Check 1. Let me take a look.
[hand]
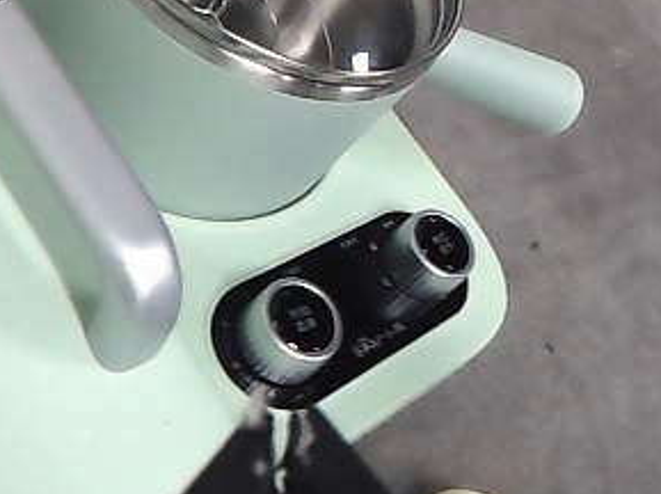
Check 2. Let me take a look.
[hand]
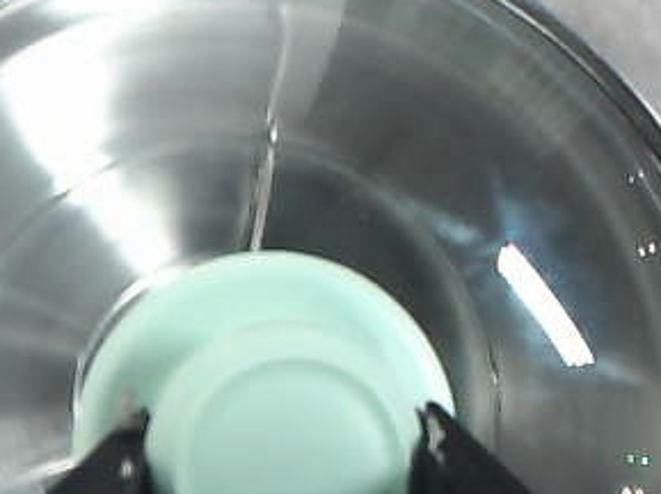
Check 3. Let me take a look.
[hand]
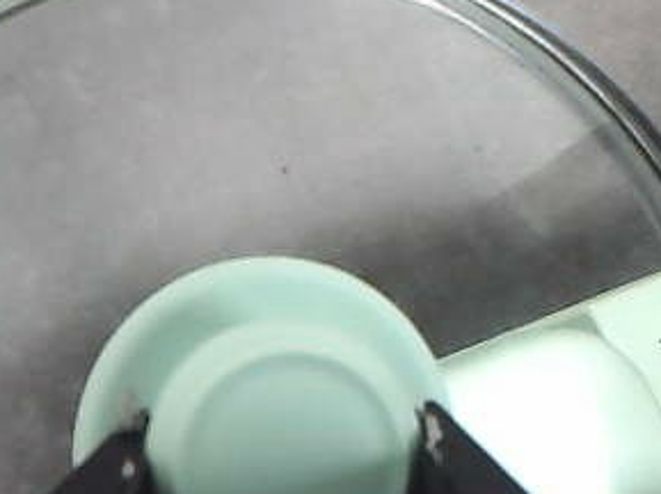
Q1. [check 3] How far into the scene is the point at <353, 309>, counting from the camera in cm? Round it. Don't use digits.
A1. twelve centimetres

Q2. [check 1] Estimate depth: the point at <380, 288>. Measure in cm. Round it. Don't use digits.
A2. forty-one centimetres

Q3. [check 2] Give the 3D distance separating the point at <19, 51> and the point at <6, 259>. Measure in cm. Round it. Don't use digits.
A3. three centimetres

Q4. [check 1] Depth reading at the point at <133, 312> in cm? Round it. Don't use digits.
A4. twenty-eight centimetres

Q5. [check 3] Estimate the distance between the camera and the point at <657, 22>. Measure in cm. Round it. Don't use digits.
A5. forty-two centimetres

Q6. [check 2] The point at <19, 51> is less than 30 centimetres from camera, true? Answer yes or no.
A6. yes

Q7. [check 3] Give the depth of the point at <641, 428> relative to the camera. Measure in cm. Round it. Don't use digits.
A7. thirty centimetres

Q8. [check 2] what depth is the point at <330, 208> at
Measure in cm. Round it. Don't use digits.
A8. eighteen centimetres

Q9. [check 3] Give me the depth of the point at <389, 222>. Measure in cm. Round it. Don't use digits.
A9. thirty-nine centimetres

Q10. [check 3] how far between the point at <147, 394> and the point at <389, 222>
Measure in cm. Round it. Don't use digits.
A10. twenty-eight centimetres

